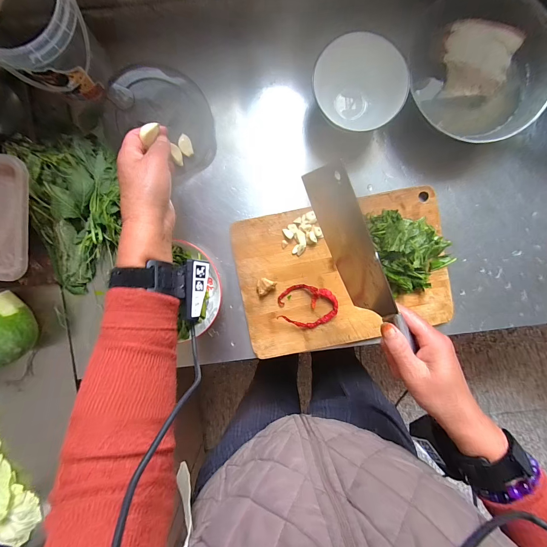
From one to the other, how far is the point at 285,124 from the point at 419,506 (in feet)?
2.581

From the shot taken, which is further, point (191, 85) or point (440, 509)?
point (191, 85)

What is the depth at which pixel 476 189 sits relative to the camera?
0.454 metres

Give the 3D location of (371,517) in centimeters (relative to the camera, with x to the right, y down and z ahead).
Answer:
(6.4, 16.1, 18.8)

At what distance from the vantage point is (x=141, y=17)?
39.4 centimetres

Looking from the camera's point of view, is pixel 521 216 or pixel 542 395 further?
pixel 542 395

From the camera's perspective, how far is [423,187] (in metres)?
0.438

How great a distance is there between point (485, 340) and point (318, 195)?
1.433 m

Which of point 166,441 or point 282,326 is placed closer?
point 166,441

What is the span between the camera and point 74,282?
0.442 meters

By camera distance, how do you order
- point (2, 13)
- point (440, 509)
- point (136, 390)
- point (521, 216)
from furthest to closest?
1. point (521, 216)
2. point (2, 13)
3. point (136, 390)
4. point (440, 509)

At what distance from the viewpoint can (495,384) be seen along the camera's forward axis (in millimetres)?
1340

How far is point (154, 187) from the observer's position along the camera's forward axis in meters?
0.288

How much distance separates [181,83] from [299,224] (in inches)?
10.49

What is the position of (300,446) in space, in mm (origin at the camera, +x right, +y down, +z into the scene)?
(26, 167, 275)

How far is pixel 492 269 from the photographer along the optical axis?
1.515 feet

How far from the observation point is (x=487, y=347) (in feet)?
4.378

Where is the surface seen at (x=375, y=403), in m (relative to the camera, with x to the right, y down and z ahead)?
(0.185, 0.236, 0.516)

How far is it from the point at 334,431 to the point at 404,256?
243mm

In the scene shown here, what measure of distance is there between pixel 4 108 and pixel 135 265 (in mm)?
369

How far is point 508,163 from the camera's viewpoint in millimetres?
453

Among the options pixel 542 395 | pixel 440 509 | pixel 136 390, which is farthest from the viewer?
pixel 542 395

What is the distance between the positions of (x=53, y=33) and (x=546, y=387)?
6.564 ft
